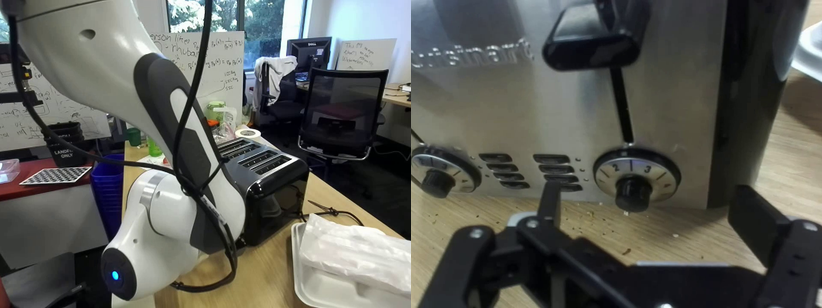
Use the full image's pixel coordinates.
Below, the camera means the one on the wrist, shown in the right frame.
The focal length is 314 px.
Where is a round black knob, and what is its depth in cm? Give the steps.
Location: (634, 194)
Edges: (632, 211), (634, 176)
Span in pixels = sqrt((634 - 632)**2 + (211 - 176)**2) = 35 px
Real span ~ 2.1 cm
Depth = focal length * real span / span in pixels = 314 * 2.1 / 35 = 18.8 cm
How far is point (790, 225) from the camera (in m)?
0.117
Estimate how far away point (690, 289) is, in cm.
8.5
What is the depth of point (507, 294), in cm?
20.9
